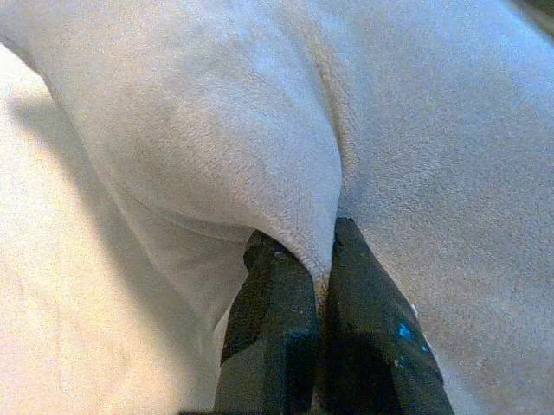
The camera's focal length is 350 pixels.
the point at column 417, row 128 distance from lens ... 0.101 m
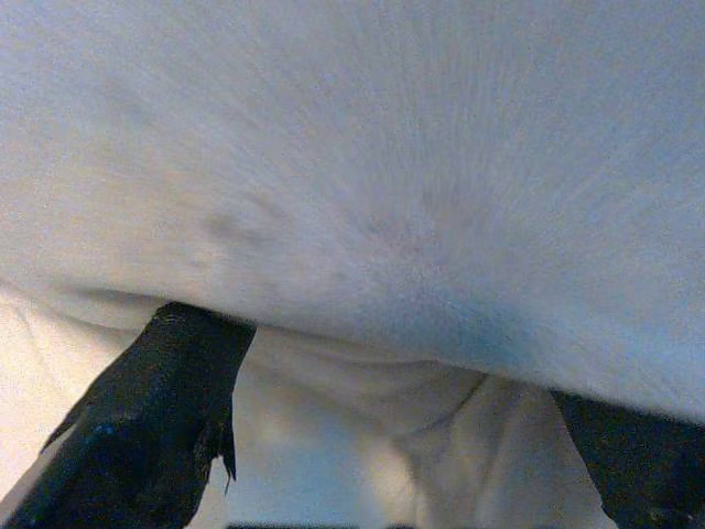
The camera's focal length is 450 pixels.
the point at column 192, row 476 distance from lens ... 0.068 m
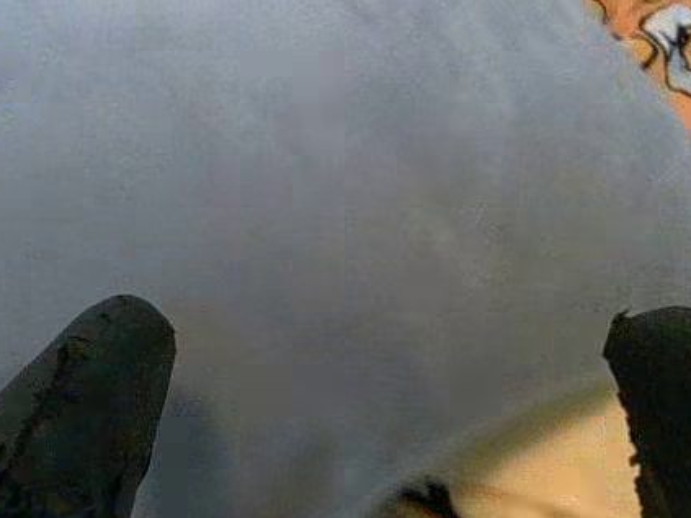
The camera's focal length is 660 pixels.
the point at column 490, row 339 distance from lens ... 0.160 m
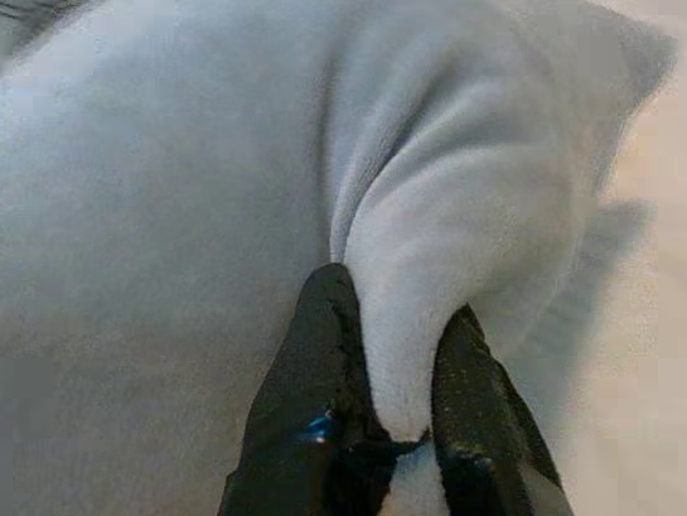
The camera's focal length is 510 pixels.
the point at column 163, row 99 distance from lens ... 0.109 m
